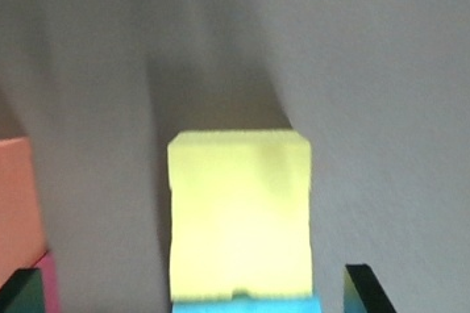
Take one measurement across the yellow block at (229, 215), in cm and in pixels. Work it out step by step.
Actual size ≈ 5.5 cm
Opposite edges: (173, 216), (309, 214)
Size in pixels = √((309 - 173)² + (216 - 214)²) = 136 px
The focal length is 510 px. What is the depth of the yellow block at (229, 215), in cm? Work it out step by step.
Distance from the camera = focal length · actual size / size in pixels = 510 · 5.5 / 136 = 20.6 cm
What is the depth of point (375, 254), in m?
0.259
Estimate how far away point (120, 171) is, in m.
0.260
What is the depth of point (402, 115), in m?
0.257
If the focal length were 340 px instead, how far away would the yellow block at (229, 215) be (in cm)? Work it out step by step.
Distance from the camera = focal length · actual size / size in pixels = 340 · 5.5 / 136 = 13.8 cm
